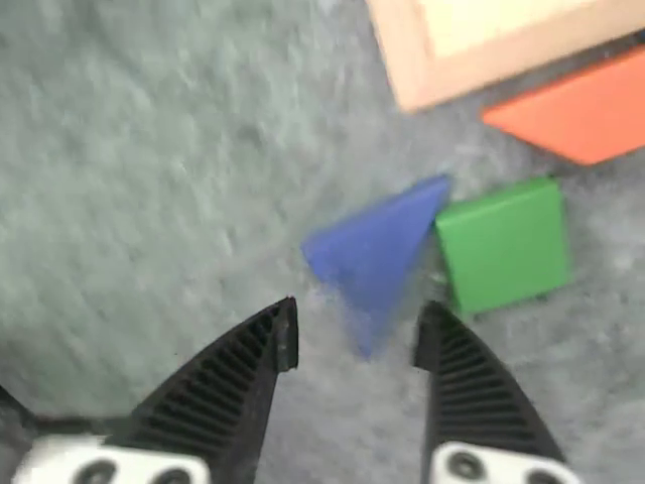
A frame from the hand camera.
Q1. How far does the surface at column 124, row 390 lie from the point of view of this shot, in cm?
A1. 16.9 cm.

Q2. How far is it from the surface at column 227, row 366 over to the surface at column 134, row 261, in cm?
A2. 6.7 cm.

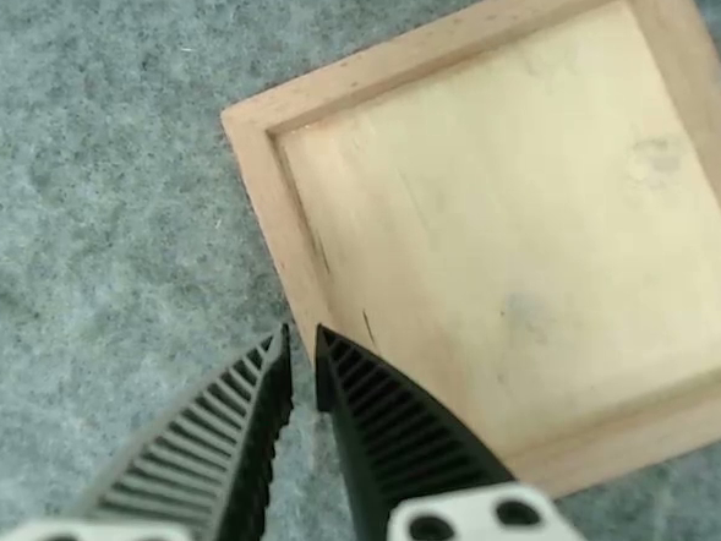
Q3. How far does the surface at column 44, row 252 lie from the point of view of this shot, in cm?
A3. 15.9 cm.

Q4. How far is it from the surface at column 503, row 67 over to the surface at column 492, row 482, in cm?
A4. 11.1 cm.

